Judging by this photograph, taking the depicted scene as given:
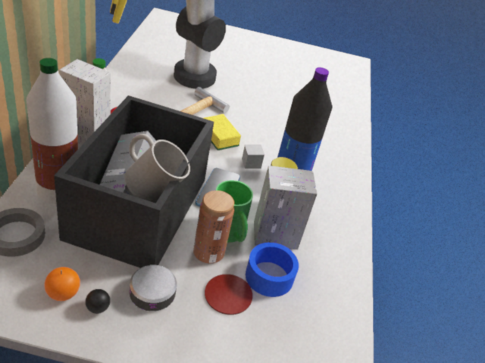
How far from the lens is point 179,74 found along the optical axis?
5.046 feet

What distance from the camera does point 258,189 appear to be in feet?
4.151

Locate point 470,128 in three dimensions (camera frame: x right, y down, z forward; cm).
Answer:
(133.7, -30.9, 314.3)

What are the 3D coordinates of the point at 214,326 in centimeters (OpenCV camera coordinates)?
(-5.1, 26.1, 96.3)

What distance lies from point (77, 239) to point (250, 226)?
14.25 inches

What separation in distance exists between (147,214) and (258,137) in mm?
560

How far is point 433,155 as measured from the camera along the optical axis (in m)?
2.868

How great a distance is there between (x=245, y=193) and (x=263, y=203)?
53mm

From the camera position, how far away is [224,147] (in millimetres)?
1356

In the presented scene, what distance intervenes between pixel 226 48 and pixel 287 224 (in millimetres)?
875

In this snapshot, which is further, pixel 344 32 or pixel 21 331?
pixel 344 32

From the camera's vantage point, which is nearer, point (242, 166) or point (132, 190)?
point (132, 190)

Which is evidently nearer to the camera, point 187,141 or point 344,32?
point 187,141

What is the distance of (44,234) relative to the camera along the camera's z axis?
1.045 m

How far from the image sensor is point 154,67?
160.4cm

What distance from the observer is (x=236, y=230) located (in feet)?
3.614

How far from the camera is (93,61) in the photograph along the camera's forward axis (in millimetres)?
1285
